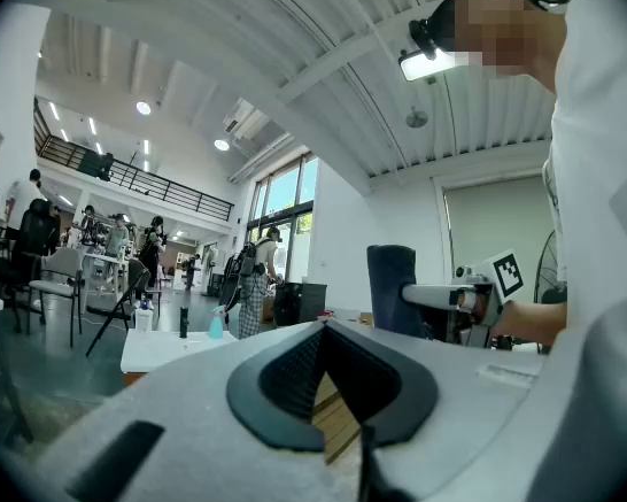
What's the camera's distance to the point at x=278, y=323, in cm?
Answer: 243.1 cm
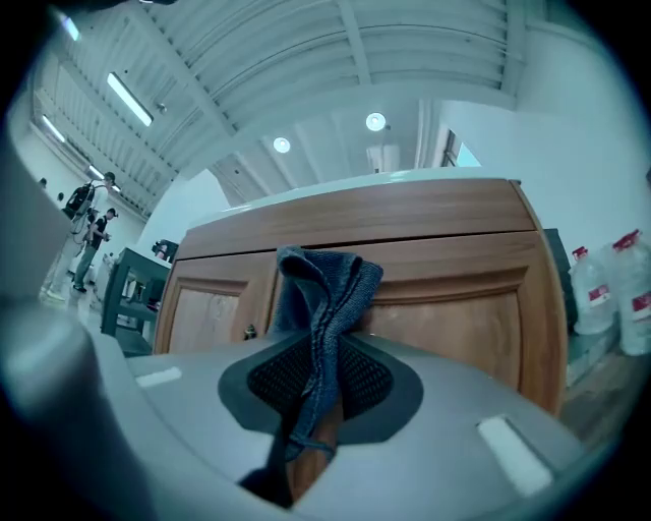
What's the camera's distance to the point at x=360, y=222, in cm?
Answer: 14.4 cm
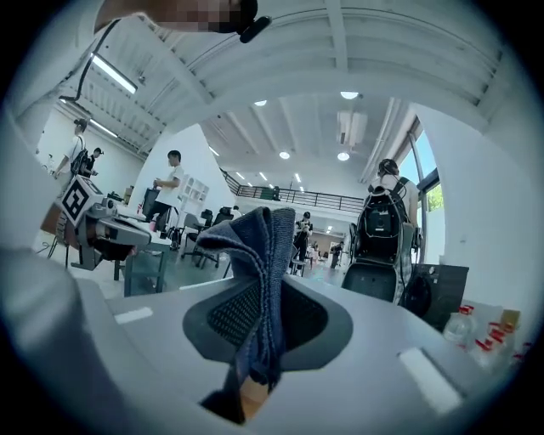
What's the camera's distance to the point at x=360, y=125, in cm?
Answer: 347.2 cm
